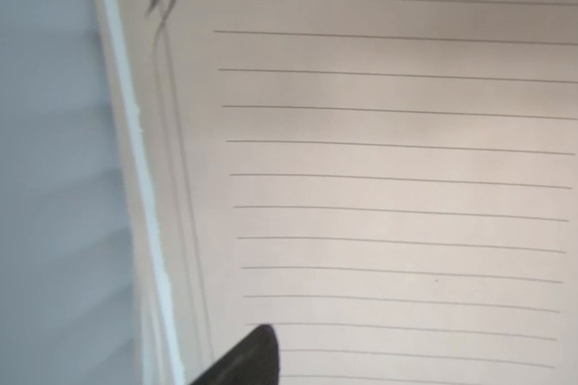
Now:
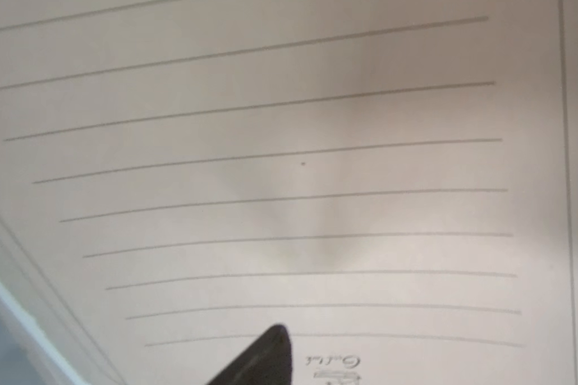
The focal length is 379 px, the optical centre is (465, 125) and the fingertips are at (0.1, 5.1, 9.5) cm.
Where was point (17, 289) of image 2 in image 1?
[184, 340]
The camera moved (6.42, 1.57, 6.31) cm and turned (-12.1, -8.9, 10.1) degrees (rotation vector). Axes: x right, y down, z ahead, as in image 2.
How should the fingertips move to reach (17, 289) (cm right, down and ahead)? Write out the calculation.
Same point in image 1: (184, 340)
Lens distortion: small
Corrected for the turn = (184, 340) rotated by (12.1, 8.9, -10.1) degrees = (314, 264)
Shift in x = 314 - 17 = 297 px
Pixels from centre = 314 - 465 = -151 px
Depth = (focal length * move right - pixels from centre * move ahead) / shift = (379 * 6.42 - (-151) * 6.31) / 297 = (2433.18 - (-952.81)) / 297 = 3385.99 / 297 = 11.4 cm
Right of the camera ~ -13.5 cm
Down from the camera ~ 4.6 cm
From the fingertips = (right, down, depth) - fingertips = (-13.5, 4.6, 11.4) - (0.1, 5.1, 9.5) = (-13.6, -0.5, 1.9) cm
Between the fingers? no
